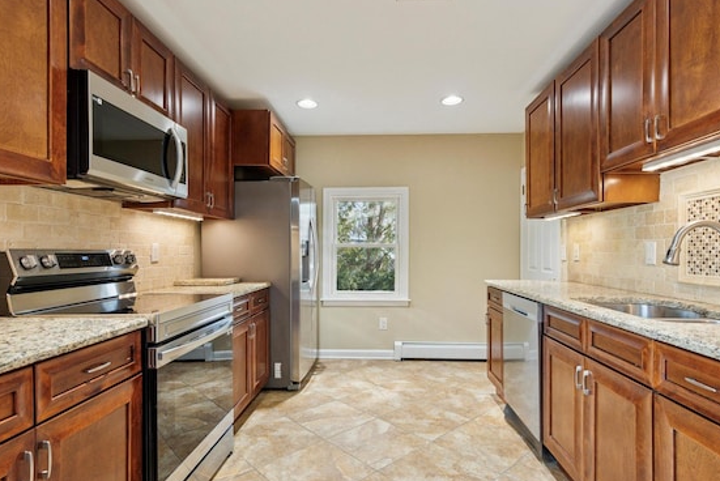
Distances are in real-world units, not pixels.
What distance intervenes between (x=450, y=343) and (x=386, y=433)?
1782 millimetres

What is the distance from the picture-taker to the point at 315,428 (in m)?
2.57

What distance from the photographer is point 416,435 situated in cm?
246

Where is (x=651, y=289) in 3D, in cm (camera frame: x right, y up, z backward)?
(158, -27, -216)

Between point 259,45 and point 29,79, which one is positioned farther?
point 259,45

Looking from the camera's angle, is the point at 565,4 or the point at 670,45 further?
the point at 565,4

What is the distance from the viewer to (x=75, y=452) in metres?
1.20

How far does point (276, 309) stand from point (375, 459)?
4.64 ft

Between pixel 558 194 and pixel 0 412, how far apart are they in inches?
108

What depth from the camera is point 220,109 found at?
3.04 m

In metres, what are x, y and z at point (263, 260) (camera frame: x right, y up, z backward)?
(-0.77, -0.16, -3.21)

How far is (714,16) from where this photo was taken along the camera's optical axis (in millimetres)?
1380

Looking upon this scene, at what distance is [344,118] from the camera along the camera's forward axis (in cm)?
363

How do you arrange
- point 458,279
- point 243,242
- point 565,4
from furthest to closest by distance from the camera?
point 458,279
point 243,242
point 565,4

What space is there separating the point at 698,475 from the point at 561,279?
219 cm

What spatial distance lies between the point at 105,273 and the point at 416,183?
2.92 meters

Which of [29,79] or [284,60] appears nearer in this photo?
[29,79]

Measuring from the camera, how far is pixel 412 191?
4.18m

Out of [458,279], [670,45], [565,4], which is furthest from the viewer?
[458,279]

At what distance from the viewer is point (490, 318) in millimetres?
2957

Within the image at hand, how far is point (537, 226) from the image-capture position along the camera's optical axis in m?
3.71

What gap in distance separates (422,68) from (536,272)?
7.14ft

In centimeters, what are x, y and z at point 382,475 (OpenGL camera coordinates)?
(11, -120, -204)
